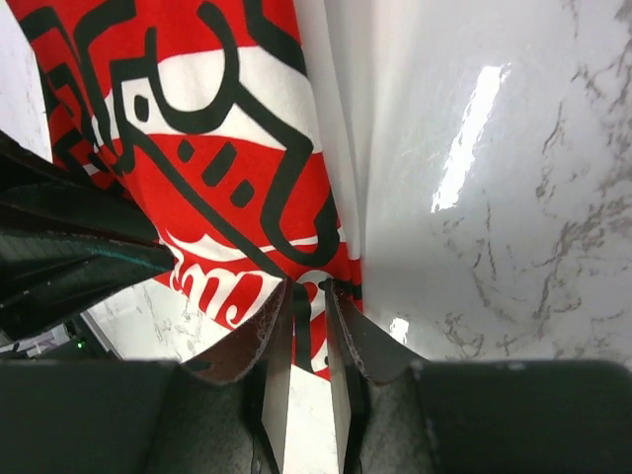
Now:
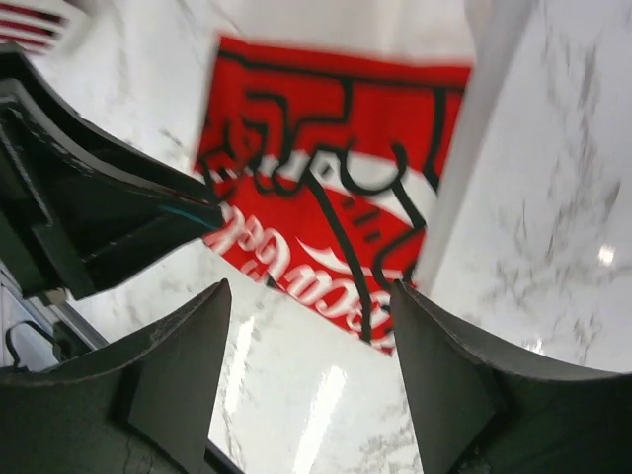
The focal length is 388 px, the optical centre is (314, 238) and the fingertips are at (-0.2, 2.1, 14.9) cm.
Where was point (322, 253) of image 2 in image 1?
[197, 242]
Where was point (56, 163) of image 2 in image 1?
out of view
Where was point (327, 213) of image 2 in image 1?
[170, 177]
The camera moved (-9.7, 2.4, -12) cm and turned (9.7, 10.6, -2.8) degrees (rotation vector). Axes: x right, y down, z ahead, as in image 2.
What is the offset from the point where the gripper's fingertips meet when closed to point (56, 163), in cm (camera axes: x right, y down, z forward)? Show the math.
Same point in image 1: out of view, so can't triangulate
Depth by eye ≈ 15.6 cm
Right of the camera = (x − centre x) × depth ÷ focal length = (56 − 314) × 15.6 ÷ 388 = -10.4 cm
Down from the camera = (y − centre y) × depth ÷ focal length = (163 − 238) × 15.6 ÷ 388 = -3.0 cm
Offset = (right, down, depth) − fingertips = (-10.4, -3.0, 15.6) − (-0.2, 2.1, 14.9) = (-10.2, -5.1, 0.7) cm
Between the fingers? no
